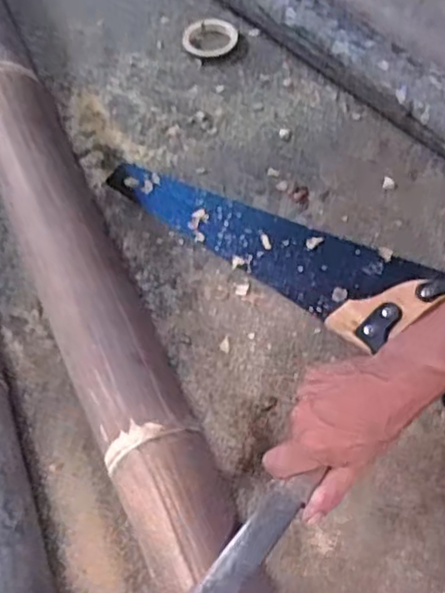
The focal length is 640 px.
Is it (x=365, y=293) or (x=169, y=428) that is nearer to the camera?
(x=169, y=428)

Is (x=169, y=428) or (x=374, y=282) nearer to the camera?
(x=169, y=428)

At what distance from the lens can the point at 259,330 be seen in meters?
0.673

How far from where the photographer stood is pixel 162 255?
2.424 feet

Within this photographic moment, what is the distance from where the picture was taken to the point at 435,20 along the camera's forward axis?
782 mm

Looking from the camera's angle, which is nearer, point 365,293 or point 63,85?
point 365,293

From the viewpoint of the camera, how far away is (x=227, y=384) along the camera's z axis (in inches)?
25.43

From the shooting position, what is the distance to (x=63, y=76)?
0.894 meters

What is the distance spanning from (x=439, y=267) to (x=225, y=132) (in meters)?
0.312

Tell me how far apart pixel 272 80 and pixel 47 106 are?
26.5 centimetres

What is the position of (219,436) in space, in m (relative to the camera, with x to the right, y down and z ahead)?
(-0.001, 0.137, 0.616)

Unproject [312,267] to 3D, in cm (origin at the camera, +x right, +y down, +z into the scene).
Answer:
(9.7, -2.7, 68.6)

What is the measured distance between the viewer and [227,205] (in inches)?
29.16

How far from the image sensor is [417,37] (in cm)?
75.8

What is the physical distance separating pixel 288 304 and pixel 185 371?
127 millimetres

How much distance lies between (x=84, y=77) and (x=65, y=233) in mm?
320

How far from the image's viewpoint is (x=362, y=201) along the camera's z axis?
735mm

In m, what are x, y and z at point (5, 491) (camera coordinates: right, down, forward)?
(-0.172, 0.161, 0.533)

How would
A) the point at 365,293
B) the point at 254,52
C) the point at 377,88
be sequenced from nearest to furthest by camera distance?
the point at 365,293 → the point at 377,88 → the point at 254,52

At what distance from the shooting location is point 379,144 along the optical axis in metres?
0.775

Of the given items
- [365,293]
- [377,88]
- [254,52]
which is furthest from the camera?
[254,52]

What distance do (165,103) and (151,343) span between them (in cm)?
37.2

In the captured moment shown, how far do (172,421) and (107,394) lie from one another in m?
0.058
